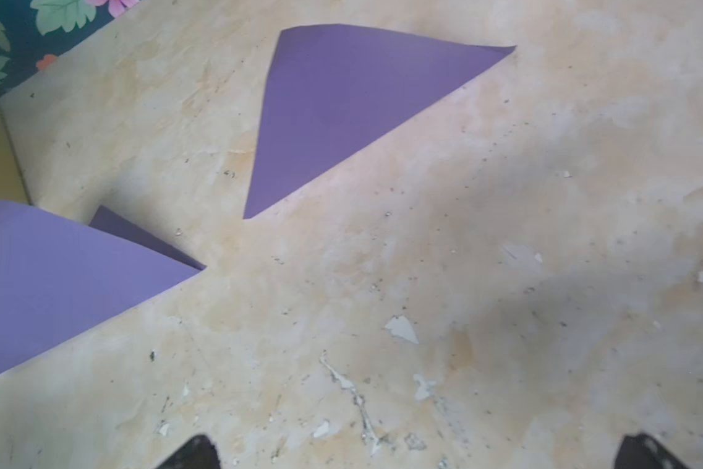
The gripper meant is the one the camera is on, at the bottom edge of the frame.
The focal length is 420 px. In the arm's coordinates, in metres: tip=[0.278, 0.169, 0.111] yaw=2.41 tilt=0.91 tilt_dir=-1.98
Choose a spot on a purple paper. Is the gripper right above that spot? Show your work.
Purple paper: at (70, 275)
Where the gripper would land: (500, 431)
Error right in the image: about -0.277 m
Error up in the image: about 0.082 m
Image right, in the arm's axes = (cos(yaw), sin(yaw)) = (cos(2.41), sin(2.41)) = (-0.744, 0.668)
Image up, in the arm's axes = (-sin(yaw), cos(yaw)) = (-0.668, -0.744)
Move = error right * image right + error up * image up = -0.277 * (-0.744, 0.668) + 0.082 * (-0.668, -0.744) = (0.151, -0.246) m
New position = tip + move = (0.278, 0.169) + (0.151, -0.246) = (0.429, -0.077) m
Length of the move = sqrt(0.151^2 + (-0.246)^2) = 0.289 m
Lined up (within 0.02 m)? 0.289 >= 0.02, so no
